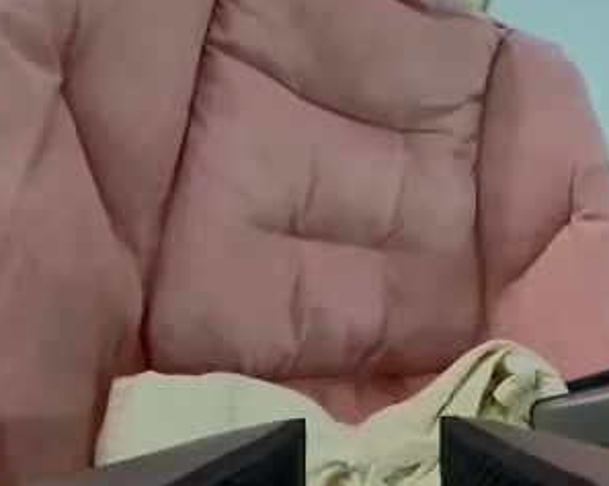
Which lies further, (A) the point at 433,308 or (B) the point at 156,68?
(A) the point at 433,308

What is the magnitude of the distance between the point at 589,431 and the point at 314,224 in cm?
28.5

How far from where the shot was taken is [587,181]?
10.81 inches

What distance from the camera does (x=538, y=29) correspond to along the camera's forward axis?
778 mm

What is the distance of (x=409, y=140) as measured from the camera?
1.152ft

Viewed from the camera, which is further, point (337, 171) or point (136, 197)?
point (337, 171)

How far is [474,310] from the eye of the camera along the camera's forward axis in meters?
0.335

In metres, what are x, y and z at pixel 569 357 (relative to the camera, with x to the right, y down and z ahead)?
(0.259, 0.113, 0.224)

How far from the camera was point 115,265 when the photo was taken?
0.207 m

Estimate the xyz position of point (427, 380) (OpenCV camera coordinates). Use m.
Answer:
(0.140, 0.162, 0.322)

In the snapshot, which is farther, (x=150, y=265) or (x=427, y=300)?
(x=427, y=300)

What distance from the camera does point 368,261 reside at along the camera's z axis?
334 millimetres

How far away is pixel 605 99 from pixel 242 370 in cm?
167.2

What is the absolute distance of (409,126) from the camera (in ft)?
1.136

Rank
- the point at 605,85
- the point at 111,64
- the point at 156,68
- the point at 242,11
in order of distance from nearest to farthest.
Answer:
the point at 111,64
the point at 156,68
the point at 242,11
the point at 605,85

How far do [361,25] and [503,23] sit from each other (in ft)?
0.956

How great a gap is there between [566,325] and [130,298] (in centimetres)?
39.8

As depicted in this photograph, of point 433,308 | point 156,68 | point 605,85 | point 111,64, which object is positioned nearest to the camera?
point 111,64

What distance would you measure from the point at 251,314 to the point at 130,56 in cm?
23.1

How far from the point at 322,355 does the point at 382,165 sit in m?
0.219

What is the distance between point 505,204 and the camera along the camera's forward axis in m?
0.331

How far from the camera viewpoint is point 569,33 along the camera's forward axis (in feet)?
2.536

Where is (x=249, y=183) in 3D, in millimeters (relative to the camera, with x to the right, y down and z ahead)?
(-51, -55, 289)
